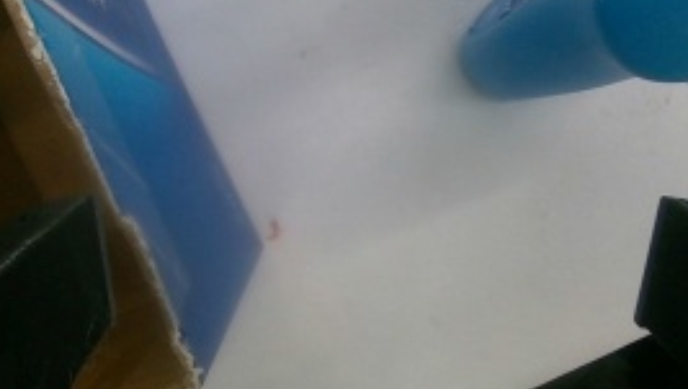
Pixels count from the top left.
The distance between the lens and pixel (313, 130) is twenty-nine centimetres.
The z-distance from the camera to pixel (240, 207) is twenty-nine centimetres.
The distance from the camera to pixel (369, 258) is thirty centimetres.
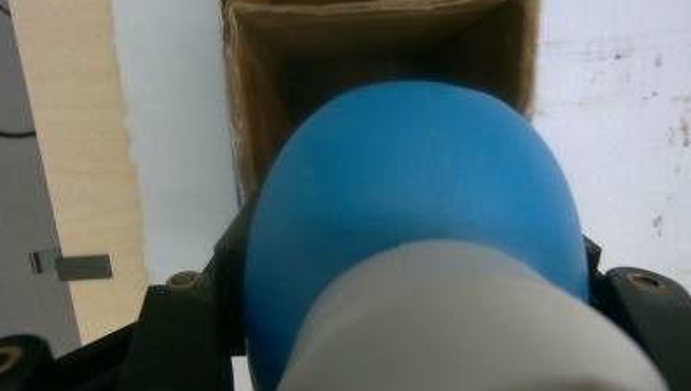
The distance between the lens and pixel (414, 178) is eight centimetres.
The z-distance from the camera to pixel (639, 168) is thirty centimetres.
The distance from the camera to pixel (592, 58) is twenty-eight centimetres.
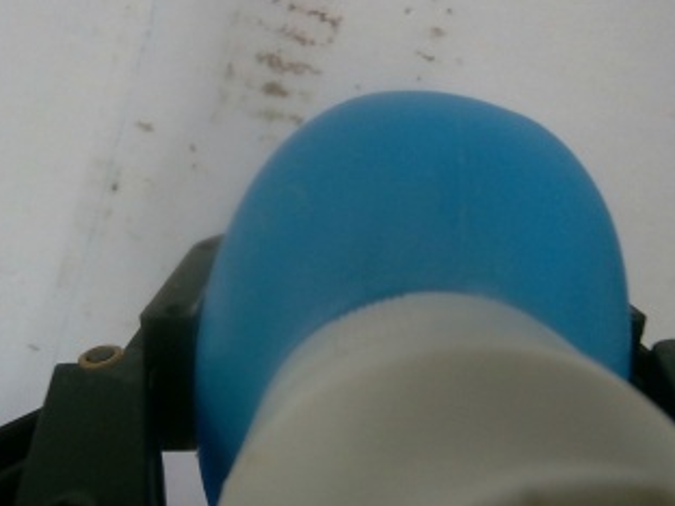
The distance between the lens and pixel (133, 219) is twenty-two centimetres.
The z-distance from the camera to pixel (187, 18) is twenty centimetres.
The distance from the camera to pixel (490, 35) is twenty centimetres.
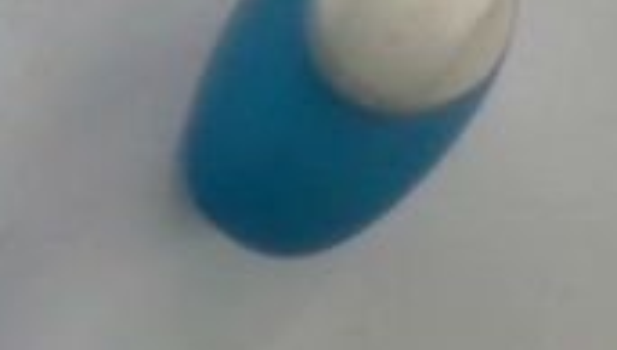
The distance between the lens and pixel (467, 312) is thirty-three centimetres.
The z-distance from the camera to pixel (543, 146) is thirty-four centimetres.
The distance from the camera to pixel (575, 84) is thirty-four centimetres.
